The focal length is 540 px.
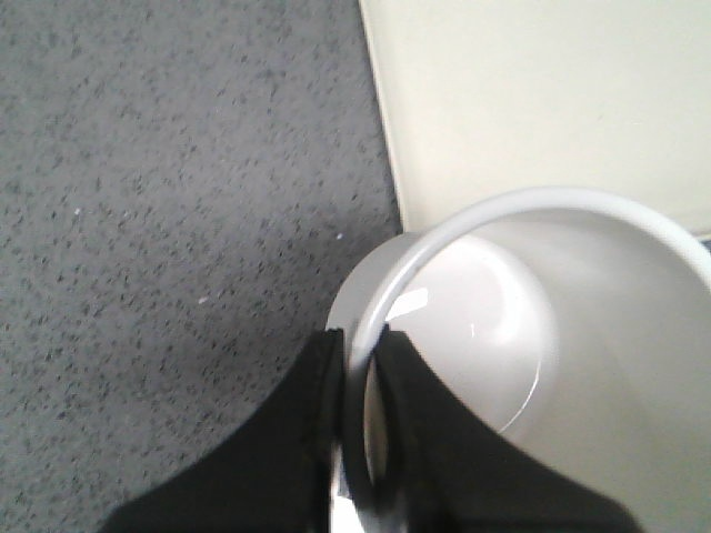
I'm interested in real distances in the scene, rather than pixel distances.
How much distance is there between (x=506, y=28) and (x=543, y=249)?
22.2 centimetres

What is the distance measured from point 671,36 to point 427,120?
6.90 inches

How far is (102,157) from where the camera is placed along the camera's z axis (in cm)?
29.5

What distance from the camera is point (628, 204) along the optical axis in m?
0.118

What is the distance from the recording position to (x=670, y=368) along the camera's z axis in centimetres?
14.4

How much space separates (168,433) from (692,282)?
0.231 metres

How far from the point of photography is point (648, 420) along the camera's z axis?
5.86 inches

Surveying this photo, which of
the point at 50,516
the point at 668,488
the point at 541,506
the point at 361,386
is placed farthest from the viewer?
the point at 50,516

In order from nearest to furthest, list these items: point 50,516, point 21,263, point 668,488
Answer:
point 668,488, point 50,516, point 21,263

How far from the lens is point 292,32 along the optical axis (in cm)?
32.8

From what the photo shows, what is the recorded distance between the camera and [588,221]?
13.0 centimetres

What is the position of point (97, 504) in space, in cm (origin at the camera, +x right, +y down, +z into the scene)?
(-11.9, 12.1, 25.2)

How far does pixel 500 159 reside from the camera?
320mm

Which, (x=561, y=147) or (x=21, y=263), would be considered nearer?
(x=21, y=263)

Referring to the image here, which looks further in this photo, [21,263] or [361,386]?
[21,263]

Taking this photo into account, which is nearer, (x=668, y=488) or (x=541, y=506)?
(x=541, y=506)

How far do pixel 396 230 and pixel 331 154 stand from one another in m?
0.057

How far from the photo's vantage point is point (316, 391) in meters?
0.091

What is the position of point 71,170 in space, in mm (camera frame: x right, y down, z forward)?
(-151, -38, 291)

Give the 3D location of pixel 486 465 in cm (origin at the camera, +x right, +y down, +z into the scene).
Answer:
(1.6, 2.8, 6.9)

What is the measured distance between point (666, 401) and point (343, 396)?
0.092m

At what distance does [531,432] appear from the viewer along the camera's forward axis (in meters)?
0.183

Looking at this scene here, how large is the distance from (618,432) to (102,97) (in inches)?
11.55
